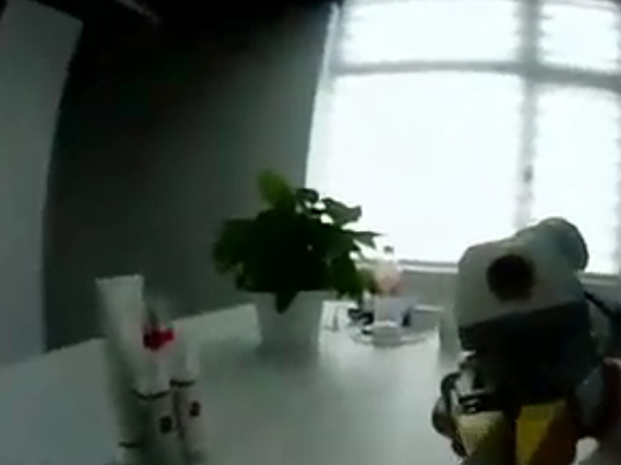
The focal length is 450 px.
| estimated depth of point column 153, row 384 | 38.8 cm |
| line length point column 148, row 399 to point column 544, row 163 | 230.8 cm |
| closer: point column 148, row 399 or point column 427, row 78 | point column 148, row 399 |
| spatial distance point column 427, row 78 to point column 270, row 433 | 230.6 cm |
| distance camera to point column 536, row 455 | 15.2 cm |
